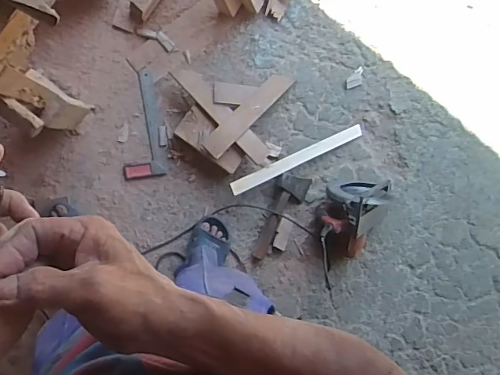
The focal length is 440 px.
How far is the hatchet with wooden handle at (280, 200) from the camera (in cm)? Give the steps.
Opposite edges: (295, 175), (257, 262)
Actual span ≈ 29.1 cm
Span in pixels = sqrt((295 - 257)^2 + (262 - 175)^2) = 95 px
Depth = focal length * actual span / span in pixels = 440 * 29.1 / 95 = 134.8 cm
